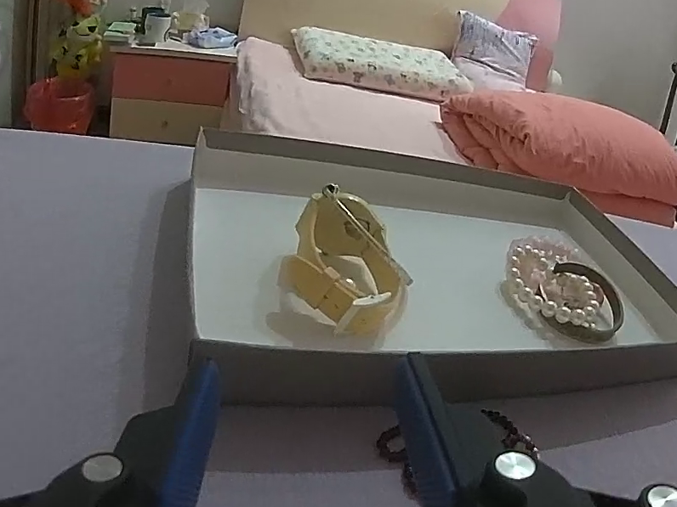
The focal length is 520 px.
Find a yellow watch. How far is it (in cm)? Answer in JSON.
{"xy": [336, 222], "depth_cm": 28.8}
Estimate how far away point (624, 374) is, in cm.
24.9
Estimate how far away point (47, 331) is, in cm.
21.3
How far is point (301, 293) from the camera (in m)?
0.257
